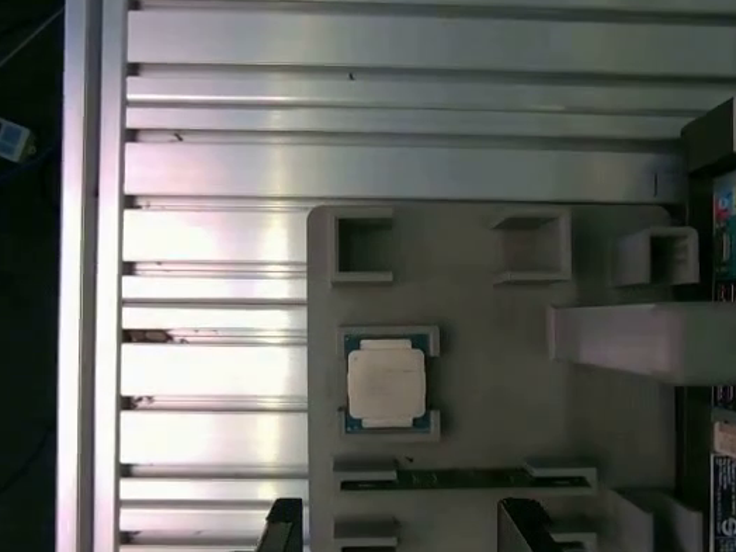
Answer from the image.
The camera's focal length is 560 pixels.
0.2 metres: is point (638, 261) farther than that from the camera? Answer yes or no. yes
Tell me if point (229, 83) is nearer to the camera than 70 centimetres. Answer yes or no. yes
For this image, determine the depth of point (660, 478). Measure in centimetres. 32.0 centimetres
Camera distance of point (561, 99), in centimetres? 33.9 centimetres
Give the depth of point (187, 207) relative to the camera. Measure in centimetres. 33.0 centimetres
